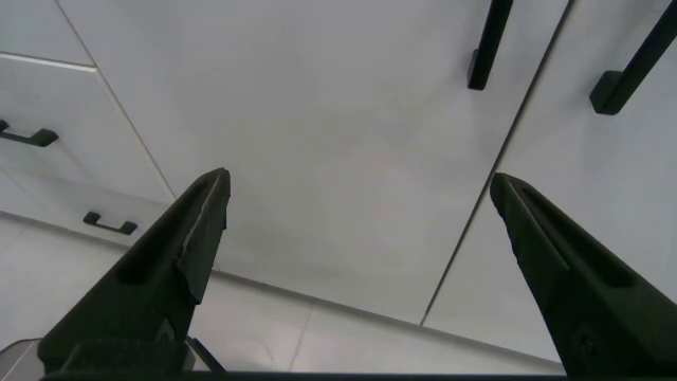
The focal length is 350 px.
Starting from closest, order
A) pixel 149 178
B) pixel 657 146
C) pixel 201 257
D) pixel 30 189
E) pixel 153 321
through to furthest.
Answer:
pixel 153 321, pixel 201 257, pixel 657 146, pixel 149 178, pixel 30 189

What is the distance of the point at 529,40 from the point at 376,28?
0.099m

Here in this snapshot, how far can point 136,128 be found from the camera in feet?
1.314

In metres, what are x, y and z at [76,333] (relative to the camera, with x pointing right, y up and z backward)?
(-0.048, -0.026, -0.063)

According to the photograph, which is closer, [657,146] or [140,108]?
[657,146]

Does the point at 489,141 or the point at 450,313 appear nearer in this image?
the point at 489,141

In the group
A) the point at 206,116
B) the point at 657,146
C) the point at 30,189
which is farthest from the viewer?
the point at 30,189

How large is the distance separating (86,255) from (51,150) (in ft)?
1.420

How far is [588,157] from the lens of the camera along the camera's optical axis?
0.264 m

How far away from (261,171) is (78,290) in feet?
2.171

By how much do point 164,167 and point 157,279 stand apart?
41.7cm

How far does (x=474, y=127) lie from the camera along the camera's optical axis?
27.4cm

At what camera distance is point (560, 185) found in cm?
29.1

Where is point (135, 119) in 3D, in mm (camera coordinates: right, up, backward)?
(-227, 80, -388)

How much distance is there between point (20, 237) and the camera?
0.852 m

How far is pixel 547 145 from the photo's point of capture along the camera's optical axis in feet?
0.876

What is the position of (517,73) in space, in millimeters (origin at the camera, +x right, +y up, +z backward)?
(122, 79, -234)

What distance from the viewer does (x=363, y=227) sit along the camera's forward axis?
0.421 meters

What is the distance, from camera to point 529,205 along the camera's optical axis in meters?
0.106

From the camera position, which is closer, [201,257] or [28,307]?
[201,257]

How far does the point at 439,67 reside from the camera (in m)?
0.248

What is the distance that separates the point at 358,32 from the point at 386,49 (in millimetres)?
24

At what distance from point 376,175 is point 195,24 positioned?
20.5cm
